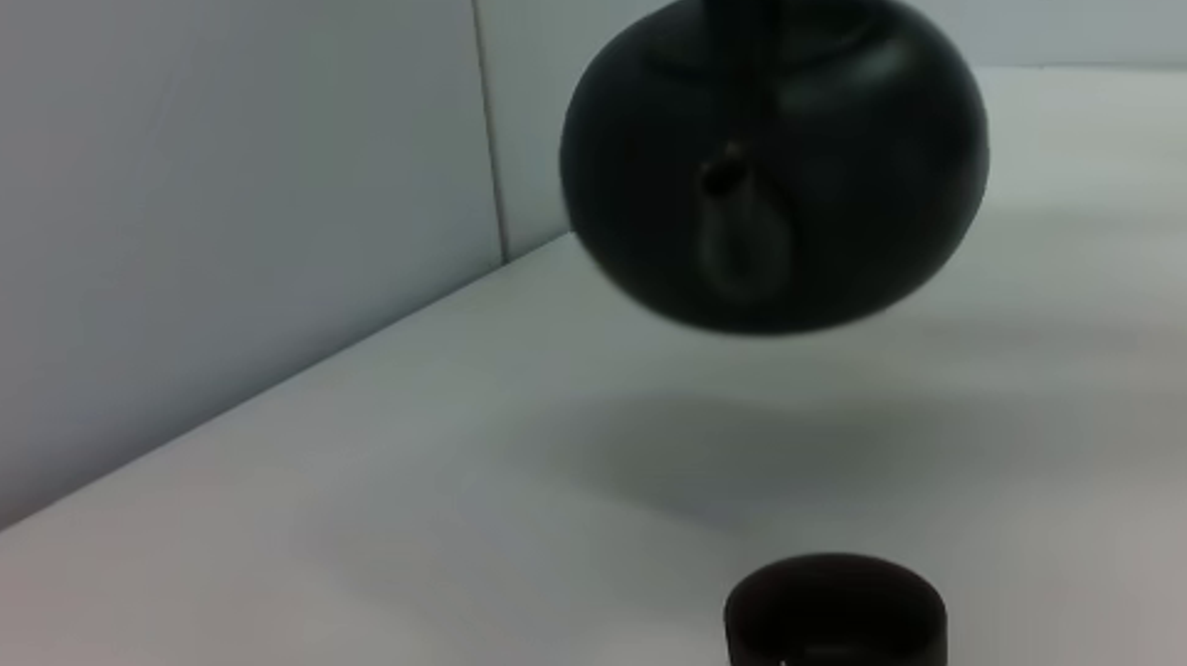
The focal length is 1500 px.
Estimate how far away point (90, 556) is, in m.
0.482
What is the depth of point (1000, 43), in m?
0.966
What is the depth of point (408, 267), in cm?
66.0
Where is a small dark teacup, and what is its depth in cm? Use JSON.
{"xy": [835, 645], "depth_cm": 37.9}
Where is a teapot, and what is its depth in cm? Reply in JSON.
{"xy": [783, 183], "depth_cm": 39.4}
